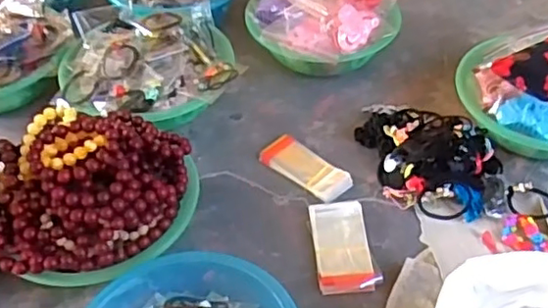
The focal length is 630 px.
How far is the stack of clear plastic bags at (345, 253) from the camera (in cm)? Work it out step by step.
Edges: (339, 201), (351, 292)
Physical size ≈ 11.2 cm
Apparent size = √((351 - 339)² + (292 - 201)²) = 92 px
Depth = focal length · physical size / apparent size = 630 · 11.2 / 92 = 76.7 cm
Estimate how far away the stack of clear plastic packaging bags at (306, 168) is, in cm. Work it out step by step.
Edges: (268, 145), (344, 193)
Physical size ≈ 12.3 cm
Apparent size = √((344 - 268)² + (193 - 145)²) = 90 px
Depth = focal length · physical size / apparent size = 630 · 12.3 / 90 = 86.1 cm
